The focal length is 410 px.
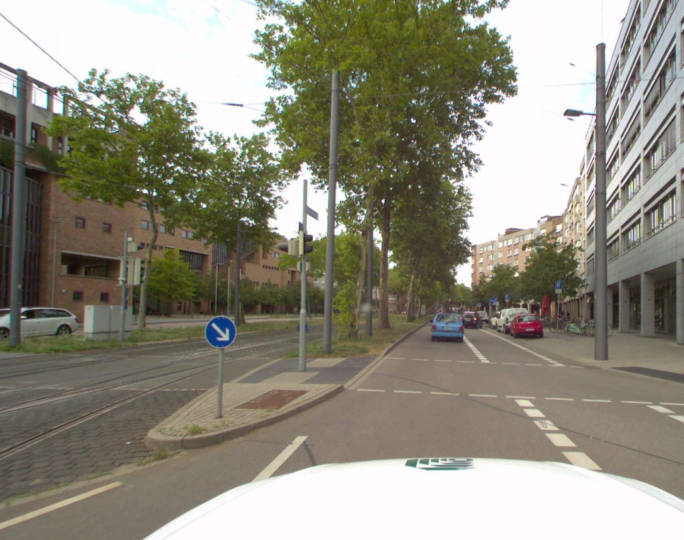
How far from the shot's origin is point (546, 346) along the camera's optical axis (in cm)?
1721

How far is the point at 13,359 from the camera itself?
48.1ft

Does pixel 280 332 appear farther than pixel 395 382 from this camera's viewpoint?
Yes

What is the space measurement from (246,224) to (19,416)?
1207 inches

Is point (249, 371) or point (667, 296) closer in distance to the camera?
point (249, 371)

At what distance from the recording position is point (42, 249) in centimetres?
4177

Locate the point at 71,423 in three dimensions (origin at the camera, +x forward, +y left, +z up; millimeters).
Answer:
(6614, 3617, -2142)

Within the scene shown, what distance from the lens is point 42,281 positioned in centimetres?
4156

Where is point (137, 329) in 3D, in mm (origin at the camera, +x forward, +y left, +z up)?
(23967, 9983, -3129)

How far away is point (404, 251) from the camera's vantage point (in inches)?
1759

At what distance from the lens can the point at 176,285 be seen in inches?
2731

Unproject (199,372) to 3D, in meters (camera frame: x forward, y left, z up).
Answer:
(11.42, 3.43, -2.60)

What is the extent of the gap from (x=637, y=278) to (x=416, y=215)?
16127mm

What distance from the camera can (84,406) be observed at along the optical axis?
300 inches

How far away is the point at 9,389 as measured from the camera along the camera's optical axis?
9540 millimetres

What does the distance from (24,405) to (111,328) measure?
496 inches

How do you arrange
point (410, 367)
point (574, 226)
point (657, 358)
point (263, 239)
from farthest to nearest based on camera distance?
1. point (574, 226)
2. point (263, 239)
3. point (657, 358)
4. point (410, 367)

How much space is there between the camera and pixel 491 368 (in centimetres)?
1072

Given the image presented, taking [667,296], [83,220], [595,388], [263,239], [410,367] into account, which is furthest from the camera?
[83,220]

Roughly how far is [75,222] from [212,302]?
40376 mm

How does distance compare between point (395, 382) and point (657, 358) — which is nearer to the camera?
point (395, 382)

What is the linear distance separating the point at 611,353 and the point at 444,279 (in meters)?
62.7

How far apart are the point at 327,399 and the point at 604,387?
19.4 ft
